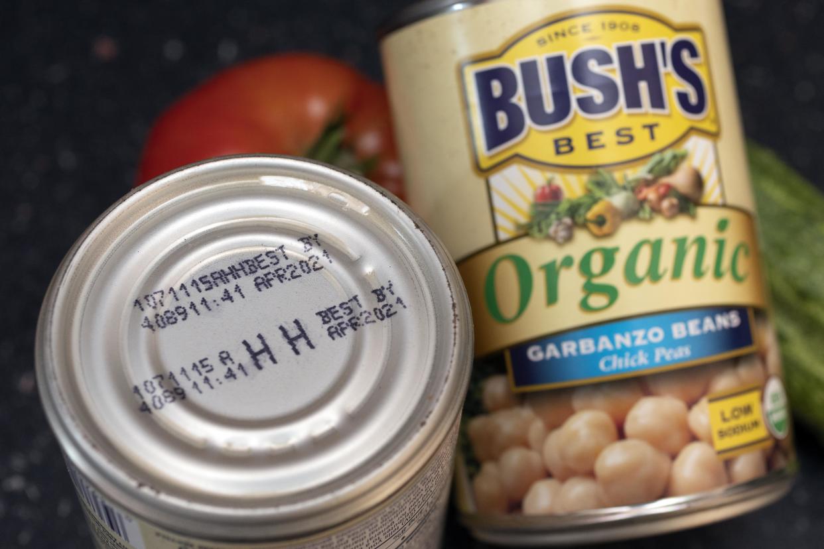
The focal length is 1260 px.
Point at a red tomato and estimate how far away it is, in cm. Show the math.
Location: (281, 118)
Opposite edges: (157, 120), (387, 115)
Size in pixels = √((387 − 157)² + (120 − 115)²) = 230 px
Actual size ≈ 6.2 cm
Depth = focal length × actual size / size in pixels = 1260 × 6.2 / 230 = 34.0 cm
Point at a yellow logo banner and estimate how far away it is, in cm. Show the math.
Location: (588, 92)
Opposite edges: (467, 109), (709, 72)
Size in pixels = √((709 − 467)² + (109 − 72)²) = 245 px
Actual size ≈ 5.2 cm
Depth = focal length × actual size / size in pixels = 1260 × 5.2 / 245 = 26.7 cm
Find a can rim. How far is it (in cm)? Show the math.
Location: (256, 517)
Opposite edges: (52, 422), (470, 359)
Size in pixels = √((470 − 52)² + (422 − 359)²) = 423 px
Actual size ≈ 7.4 cm
Depth = focal length × actual size / size in pixels = 1260 × 7.4 / 423 = 22.0 cm
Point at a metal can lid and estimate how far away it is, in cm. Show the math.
Location: (255, 350)
Opposite edges: (40, 372), (469, 323)
Size in pixels = √((469 − 40)² + (372 − 323)²) = 432 px
Actual size ≈ 7.9 cm
Depth = focal length × actual size / size in pixels = 1260 × 7.9 / 432 = 23.0 cm
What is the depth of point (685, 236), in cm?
27.0
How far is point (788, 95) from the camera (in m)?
0.381
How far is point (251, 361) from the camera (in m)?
0.231
